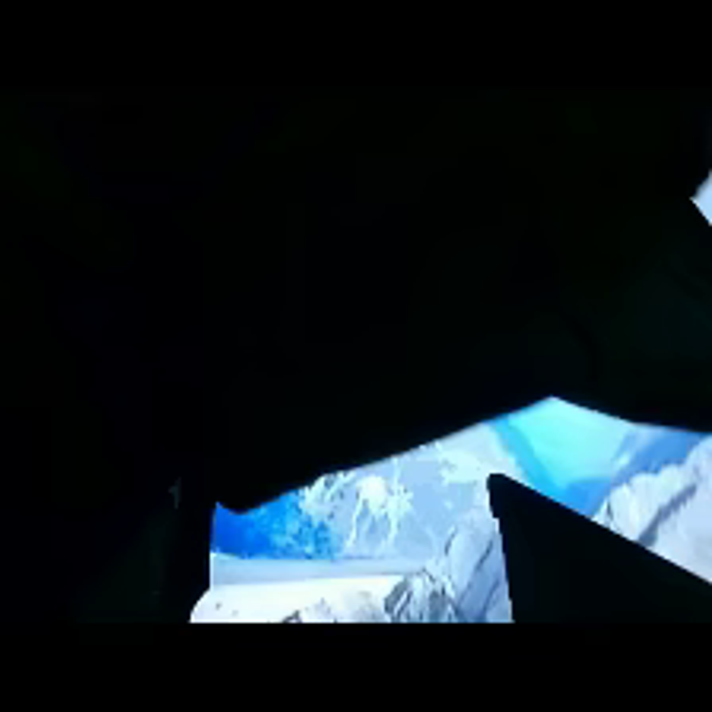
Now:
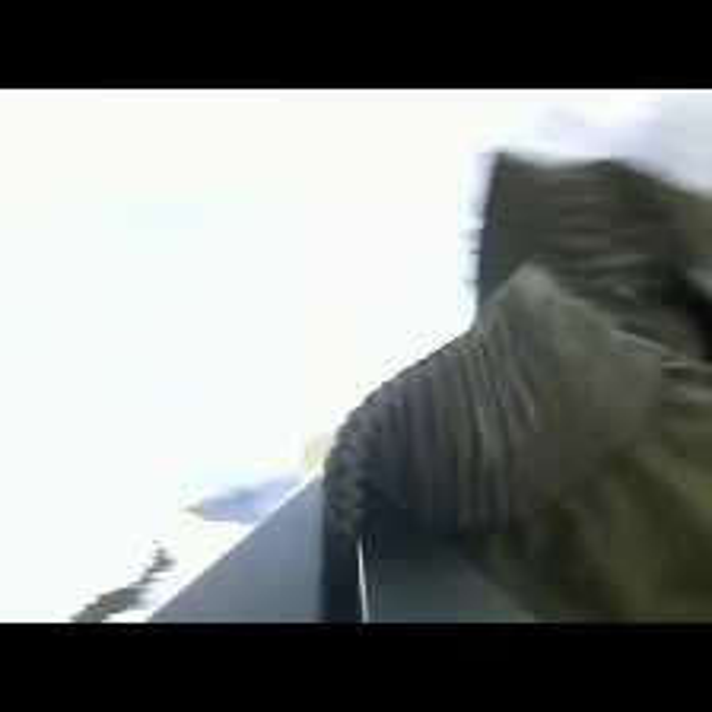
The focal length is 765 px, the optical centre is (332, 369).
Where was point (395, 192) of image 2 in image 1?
out of view
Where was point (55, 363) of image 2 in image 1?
out of view
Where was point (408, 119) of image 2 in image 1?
out of view
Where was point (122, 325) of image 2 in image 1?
out of view
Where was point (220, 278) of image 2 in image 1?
out of view
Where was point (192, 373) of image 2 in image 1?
out of view
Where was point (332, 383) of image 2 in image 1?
out of view
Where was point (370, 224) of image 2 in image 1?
out of view
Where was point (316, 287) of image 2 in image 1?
out of view
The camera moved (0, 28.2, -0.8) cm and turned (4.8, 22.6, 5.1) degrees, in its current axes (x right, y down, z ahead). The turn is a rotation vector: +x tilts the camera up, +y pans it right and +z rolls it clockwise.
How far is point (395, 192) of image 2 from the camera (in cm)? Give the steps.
In image 1: out of view, so can't triangulate
Depth by eye ≈ 36.8 cm
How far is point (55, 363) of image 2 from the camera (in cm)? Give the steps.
In image 1: out of view, so can't triangulate
Depth by eye ≈ 30.1 cm
